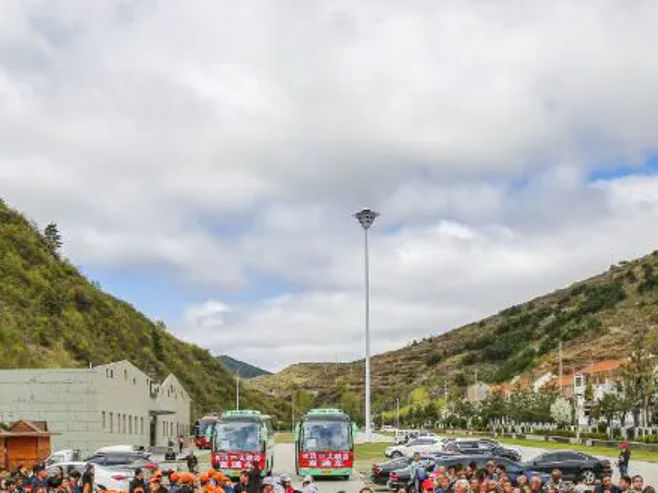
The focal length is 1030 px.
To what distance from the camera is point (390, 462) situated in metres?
45.7

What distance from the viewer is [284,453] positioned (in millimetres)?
71638

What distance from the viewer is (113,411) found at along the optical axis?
2347 inches

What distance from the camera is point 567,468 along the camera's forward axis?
131 feet

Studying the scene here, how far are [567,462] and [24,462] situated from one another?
70.9ft

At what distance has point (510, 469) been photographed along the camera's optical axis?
33.2 m

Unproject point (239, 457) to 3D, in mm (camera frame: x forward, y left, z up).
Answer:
(37967, 3352, -7884)

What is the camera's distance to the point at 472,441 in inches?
1939

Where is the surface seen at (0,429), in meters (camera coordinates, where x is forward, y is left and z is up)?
(43.72, 14.37, -8.01)

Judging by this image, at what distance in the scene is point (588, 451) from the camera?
2581 inches

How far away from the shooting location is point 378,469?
4148 centimetres

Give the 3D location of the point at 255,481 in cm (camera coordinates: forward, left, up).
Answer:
(2420, 174, -559)

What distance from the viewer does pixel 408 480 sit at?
36.5m
